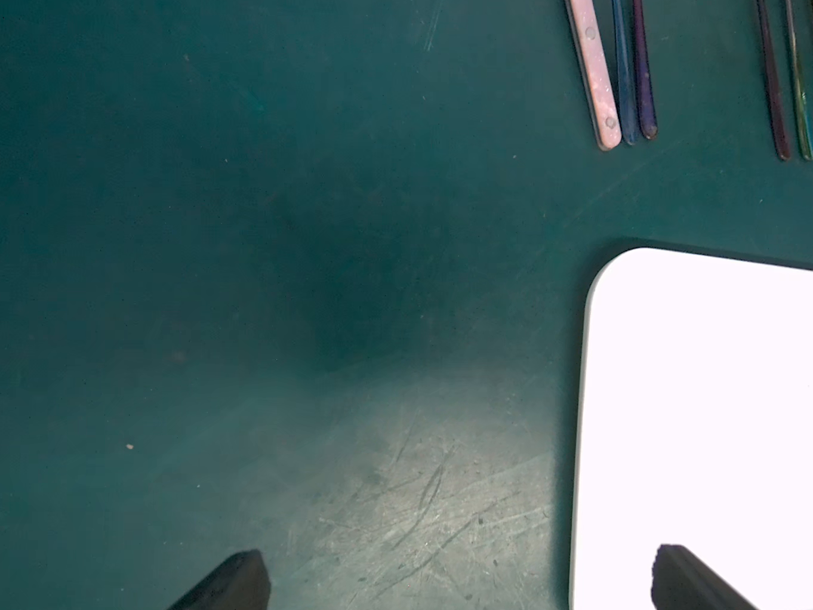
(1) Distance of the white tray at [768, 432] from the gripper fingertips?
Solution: ~26.5 cm
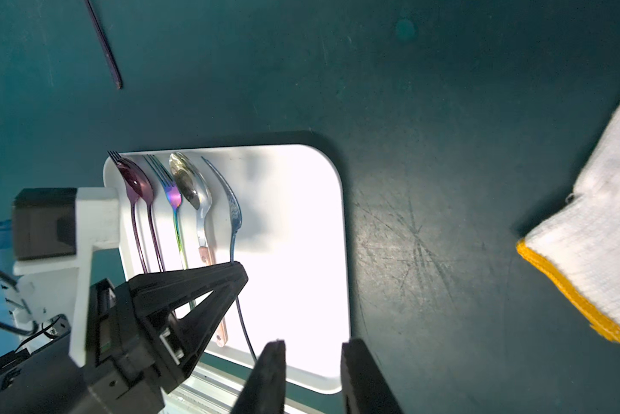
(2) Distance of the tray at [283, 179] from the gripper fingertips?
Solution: ~17.6 cm
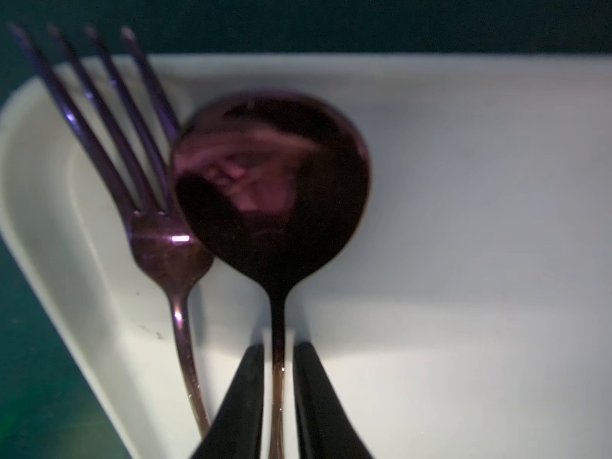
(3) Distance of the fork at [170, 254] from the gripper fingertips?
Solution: ~6.0 cm
